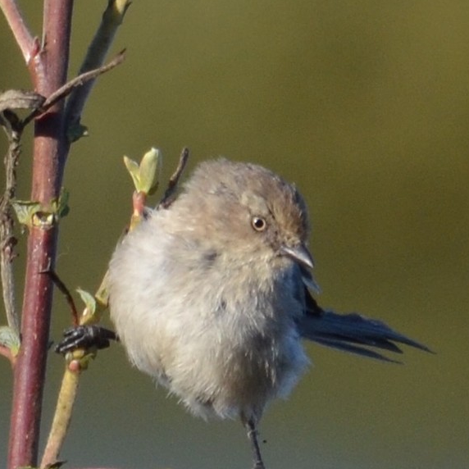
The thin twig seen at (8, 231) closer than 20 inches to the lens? Yes
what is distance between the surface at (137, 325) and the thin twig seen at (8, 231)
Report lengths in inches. About 6.8 inches
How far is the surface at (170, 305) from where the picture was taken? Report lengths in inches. About 19.4 inches
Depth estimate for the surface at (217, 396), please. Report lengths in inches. About 19.9 inches
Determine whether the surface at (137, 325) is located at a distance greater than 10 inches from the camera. Yes
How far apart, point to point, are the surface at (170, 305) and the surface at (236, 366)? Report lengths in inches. About 1.0 inches
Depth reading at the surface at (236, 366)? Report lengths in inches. About 19.6 inches
